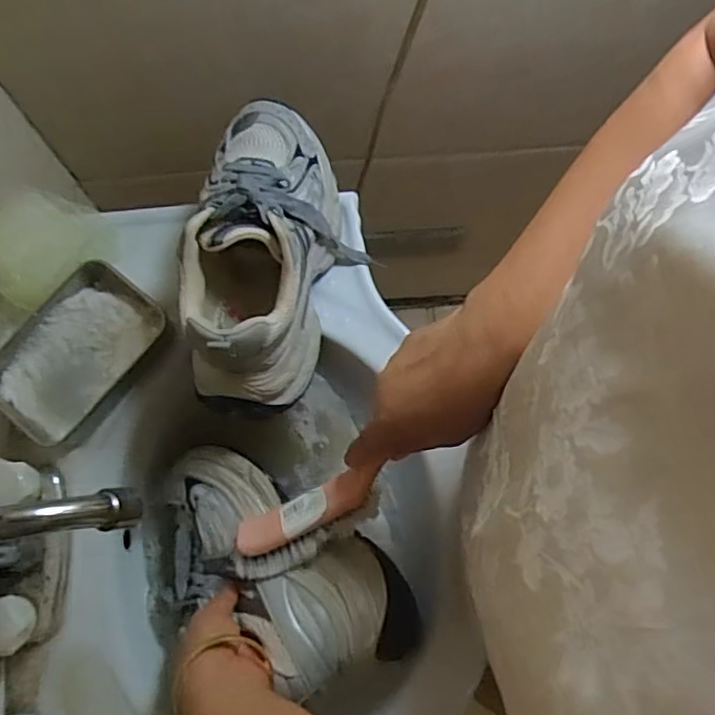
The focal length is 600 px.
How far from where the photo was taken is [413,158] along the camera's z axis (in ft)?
2.521

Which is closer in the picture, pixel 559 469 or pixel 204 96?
pixel 559 469

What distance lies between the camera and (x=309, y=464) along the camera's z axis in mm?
580

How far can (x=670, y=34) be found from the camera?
0.603 metres

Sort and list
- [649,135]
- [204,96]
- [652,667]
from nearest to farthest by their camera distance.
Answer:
1. [652,667]
2. [649,135]
3. [204,96]

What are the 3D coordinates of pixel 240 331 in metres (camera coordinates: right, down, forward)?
(-0.080, -0.018, 0.414)

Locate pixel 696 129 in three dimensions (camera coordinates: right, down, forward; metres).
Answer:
(0.115, -0.077, 0.204)

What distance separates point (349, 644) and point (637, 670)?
310 millimetres

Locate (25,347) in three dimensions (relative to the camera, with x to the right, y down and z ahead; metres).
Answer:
(-0.290, -0.009, 0.528)

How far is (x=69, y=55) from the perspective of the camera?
1.892 feet

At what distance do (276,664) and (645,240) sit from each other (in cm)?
36.8

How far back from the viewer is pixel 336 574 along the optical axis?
44.4 centimetres

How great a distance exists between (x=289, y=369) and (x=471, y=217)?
57.5 centimetres

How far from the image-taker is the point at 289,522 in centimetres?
45.0

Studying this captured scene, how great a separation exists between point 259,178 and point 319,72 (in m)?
0.243

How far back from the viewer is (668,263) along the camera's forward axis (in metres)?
0.175

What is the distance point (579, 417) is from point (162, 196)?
70.6 centimetres

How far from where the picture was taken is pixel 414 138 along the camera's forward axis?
726 millimetres

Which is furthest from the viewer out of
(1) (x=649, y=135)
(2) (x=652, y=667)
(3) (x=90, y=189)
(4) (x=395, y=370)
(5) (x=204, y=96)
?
(3) (x=90, y=189)

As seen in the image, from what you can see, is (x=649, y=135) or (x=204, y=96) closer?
(x=649, y=135)

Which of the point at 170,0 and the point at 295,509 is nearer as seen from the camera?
the point at 295,509

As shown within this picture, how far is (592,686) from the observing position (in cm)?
15.9

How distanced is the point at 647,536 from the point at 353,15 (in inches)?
21.79
